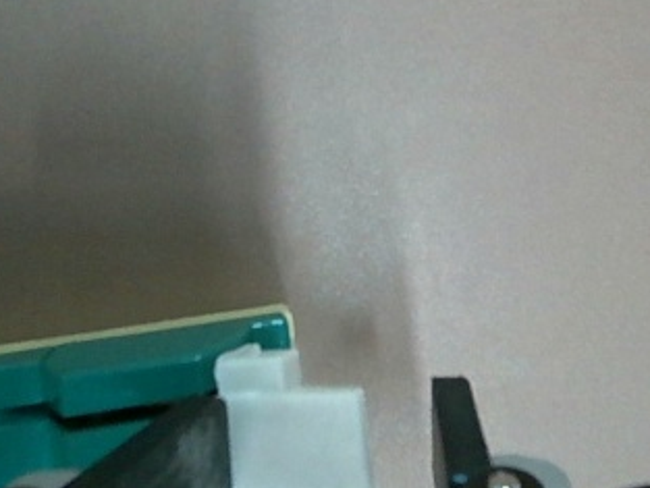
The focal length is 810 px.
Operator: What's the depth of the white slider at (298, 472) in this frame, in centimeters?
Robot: 16 cm.
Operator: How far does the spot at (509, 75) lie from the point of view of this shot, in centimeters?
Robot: 21 cm.
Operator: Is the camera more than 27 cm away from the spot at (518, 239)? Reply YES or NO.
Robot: NO.
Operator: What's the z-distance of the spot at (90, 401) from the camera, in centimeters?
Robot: 16 cm.
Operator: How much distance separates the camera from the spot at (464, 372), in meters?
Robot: 0.22 m.
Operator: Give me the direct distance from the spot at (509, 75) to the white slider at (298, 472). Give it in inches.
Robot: 5 in.
